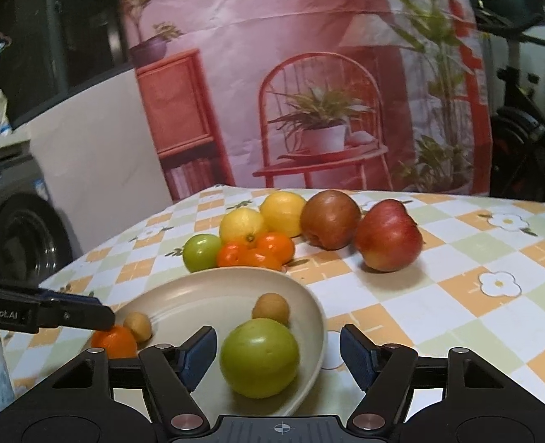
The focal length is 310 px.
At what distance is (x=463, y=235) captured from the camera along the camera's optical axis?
297 mm

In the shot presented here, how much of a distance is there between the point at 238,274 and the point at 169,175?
754mm

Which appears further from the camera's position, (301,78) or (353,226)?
(301,78)

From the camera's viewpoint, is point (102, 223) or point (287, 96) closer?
point (287, 96)

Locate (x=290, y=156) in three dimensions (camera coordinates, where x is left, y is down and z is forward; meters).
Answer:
(-0.058, -0.208, 0.978)

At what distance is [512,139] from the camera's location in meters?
0.947

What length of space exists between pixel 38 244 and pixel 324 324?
1.372m

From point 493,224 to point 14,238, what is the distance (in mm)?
1539

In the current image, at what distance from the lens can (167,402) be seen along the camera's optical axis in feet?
0.192

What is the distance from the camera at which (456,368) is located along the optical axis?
0.067m

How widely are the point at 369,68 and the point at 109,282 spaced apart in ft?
3.126

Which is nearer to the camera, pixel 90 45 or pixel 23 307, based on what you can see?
pixel 23 307

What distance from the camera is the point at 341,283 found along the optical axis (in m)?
0.270

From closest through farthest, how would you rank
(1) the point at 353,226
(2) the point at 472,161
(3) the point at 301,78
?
(1) the point at 353,226
(3) the point at 301,78
(2) the point at 472,161

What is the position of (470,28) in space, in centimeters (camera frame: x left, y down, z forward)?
(-75.5, -78.8, 84.9)

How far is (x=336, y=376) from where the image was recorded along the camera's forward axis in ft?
0.568

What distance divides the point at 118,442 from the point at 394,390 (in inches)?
2.52

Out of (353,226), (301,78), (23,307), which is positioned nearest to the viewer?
(23,307)

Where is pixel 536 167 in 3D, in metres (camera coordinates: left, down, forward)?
(-1.014, -0.250, 0.859)

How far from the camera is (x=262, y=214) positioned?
0.375 m

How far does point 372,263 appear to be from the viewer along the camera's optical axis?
0.834 feet

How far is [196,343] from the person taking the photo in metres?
0.109

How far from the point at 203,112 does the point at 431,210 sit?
73.8 centimetres
